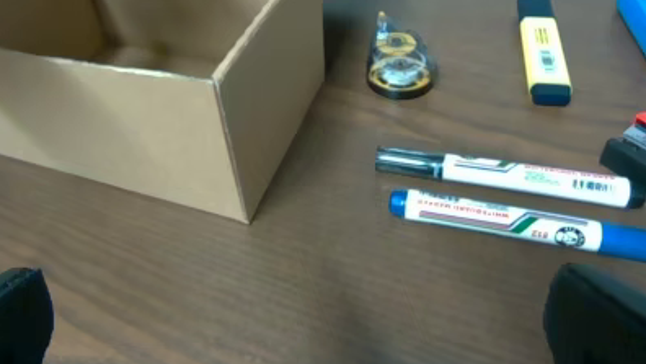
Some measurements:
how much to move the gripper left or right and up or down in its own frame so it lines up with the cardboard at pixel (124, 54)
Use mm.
You'd move 136 mm left and 63 mm down.
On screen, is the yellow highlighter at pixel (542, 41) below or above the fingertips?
In the shot, the yellow highlighter at pixel (542, 41) is above the fingertips.
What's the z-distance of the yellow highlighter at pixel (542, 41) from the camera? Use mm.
Somewhere near 368 mm.
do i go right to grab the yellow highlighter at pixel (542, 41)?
Yes
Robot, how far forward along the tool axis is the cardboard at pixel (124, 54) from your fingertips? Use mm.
330 mm along the approach axis.
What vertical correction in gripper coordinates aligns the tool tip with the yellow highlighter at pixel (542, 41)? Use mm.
Go 37 mm down.
